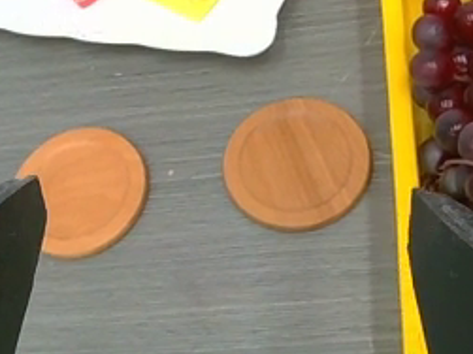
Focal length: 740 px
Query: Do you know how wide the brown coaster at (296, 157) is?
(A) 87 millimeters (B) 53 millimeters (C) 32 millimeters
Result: A
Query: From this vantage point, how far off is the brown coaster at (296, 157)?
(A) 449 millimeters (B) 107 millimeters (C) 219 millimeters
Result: A
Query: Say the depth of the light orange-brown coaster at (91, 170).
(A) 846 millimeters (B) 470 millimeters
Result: B
